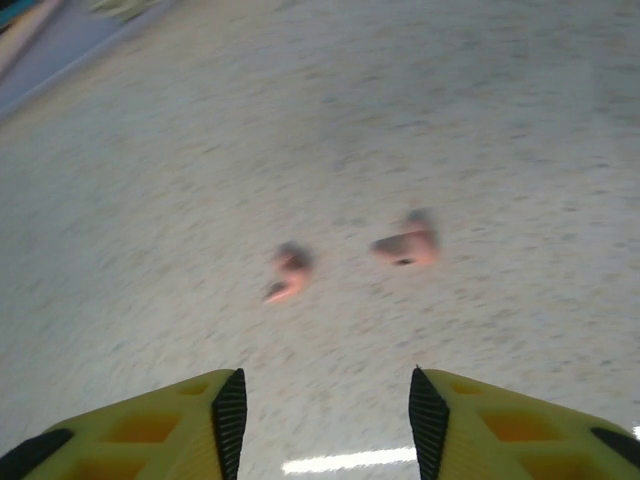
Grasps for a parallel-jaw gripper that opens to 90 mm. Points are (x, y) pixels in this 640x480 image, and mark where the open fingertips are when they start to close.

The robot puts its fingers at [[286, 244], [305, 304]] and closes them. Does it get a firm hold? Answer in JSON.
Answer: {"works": false, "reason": "slips"}

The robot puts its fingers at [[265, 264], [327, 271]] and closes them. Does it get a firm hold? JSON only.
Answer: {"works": true}

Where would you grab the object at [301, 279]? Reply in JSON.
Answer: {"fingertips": [[267, 275], [326, 273]]}

